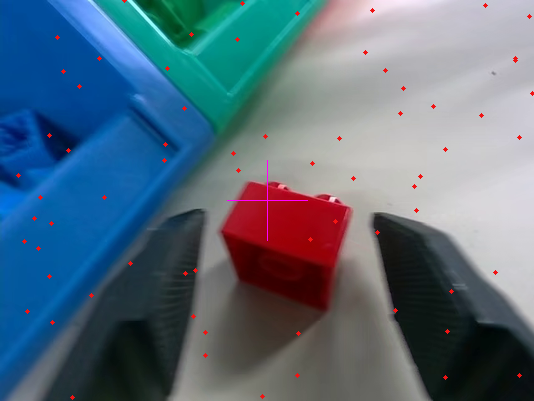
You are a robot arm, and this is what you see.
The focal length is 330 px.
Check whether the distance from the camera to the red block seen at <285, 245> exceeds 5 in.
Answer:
No.
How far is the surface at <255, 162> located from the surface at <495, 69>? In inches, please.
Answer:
Approximately 5 in.
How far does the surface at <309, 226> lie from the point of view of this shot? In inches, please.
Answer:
Approximately 4 in.
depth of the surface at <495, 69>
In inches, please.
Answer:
Approximately 7 in.
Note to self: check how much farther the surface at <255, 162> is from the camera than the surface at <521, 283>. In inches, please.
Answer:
Approximately 2 in.
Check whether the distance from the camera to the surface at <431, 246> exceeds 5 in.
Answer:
No.
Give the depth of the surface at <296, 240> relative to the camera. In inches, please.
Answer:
Approximately 4 in.
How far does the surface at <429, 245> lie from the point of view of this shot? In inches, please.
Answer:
Approximately 3 in.
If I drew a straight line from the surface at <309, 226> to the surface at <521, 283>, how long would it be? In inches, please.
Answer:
Approximately 3 in.
